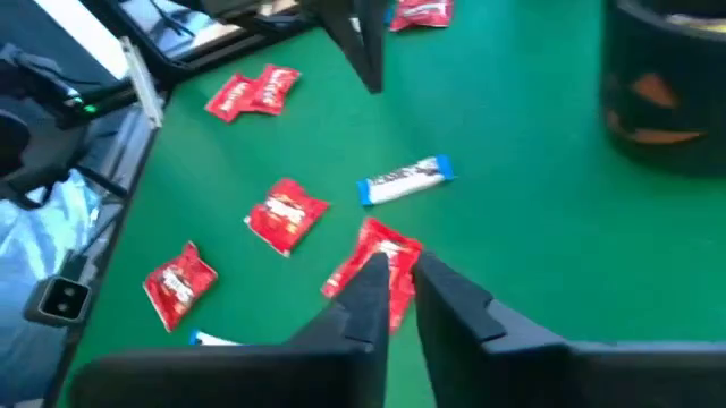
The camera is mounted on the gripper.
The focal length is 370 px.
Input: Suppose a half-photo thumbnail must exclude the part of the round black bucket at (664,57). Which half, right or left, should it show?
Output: Left.
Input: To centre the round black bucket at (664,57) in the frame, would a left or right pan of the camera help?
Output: Right.
